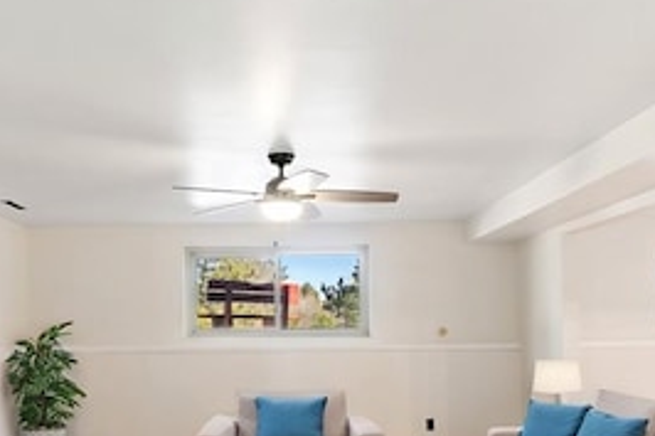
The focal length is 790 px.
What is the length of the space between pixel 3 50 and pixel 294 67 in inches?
43.0

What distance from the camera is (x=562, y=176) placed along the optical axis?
16.9 feet

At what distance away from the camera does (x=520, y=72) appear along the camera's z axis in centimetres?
340

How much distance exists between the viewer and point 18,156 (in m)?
4.64

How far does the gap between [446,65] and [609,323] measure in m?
5.00

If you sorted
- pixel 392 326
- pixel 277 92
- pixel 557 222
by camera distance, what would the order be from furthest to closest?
pixel 392 326 → pixel 557 222 → pixel 277 92

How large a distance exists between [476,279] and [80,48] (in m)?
5.53

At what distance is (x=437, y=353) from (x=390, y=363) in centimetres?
46

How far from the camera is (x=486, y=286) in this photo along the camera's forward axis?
25.6ft

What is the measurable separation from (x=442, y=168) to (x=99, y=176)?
7.30 feet

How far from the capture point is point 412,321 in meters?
7.71

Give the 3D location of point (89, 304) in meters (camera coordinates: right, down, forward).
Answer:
(-2.30, 0.83, 7.50)

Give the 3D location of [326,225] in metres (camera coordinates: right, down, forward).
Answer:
(-0.02, 0.09, 7.56)

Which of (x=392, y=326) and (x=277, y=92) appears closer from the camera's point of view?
(x=277, y=92)

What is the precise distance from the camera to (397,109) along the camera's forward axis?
3.86m

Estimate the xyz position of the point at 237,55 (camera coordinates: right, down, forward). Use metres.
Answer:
(-0.34, -0.59, 3.06)

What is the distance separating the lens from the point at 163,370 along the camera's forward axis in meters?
7.43

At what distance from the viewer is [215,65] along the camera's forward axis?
3.16 meters

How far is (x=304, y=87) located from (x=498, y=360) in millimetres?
4975

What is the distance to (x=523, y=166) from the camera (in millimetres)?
5290

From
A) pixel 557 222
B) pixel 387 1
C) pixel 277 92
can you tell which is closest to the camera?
pixel 387 1

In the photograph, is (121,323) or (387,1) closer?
(387,1)
